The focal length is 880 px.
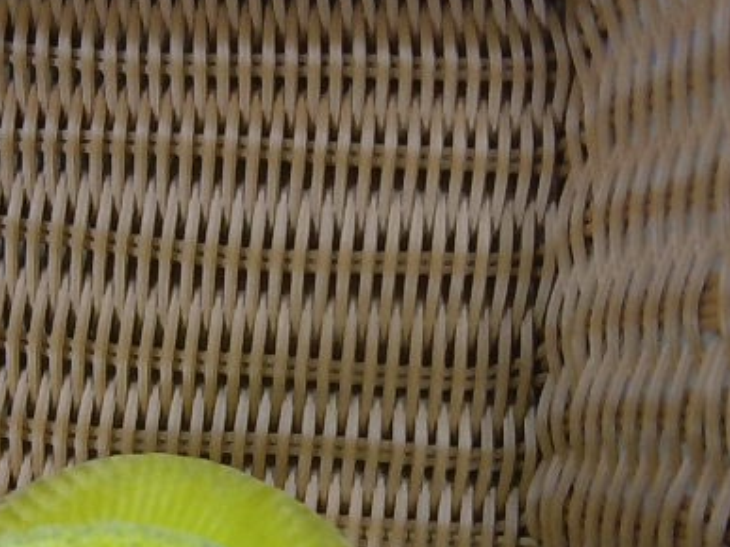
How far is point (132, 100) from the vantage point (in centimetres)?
20.8

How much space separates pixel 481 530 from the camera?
0.200 meters

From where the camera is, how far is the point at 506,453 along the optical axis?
0.201 m

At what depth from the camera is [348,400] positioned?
0.666ft

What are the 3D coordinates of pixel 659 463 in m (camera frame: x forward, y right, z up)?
(0.171, 0.057, -0.037)

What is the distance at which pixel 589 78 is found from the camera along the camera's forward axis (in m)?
0.203

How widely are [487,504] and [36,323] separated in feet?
0.374

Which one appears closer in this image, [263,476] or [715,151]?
[715,151]

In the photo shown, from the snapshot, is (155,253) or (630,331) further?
(155,253)

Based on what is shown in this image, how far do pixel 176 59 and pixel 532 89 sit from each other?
8.3 centimetres

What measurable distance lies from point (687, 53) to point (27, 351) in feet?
0.516

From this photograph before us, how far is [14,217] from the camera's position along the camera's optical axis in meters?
0.205

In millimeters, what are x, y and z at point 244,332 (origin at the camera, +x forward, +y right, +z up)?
(205, -28, -14)

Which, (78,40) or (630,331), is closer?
(630,331)

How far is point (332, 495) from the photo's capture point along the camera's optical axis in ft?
0.659

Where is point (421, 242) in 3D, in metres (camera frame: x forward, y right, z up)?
(0.204, 0.013, 0.007)

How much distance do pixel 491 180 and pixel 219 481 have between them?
0.101 metres

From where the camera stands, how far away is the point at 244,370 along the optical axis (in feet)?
0.670

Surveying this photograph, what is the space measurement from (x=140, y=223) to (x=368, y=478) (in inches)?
3.20

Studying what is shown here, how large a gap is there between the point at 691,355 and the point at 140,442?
12.2 cm

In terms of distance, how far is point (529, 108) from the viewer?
209 mm
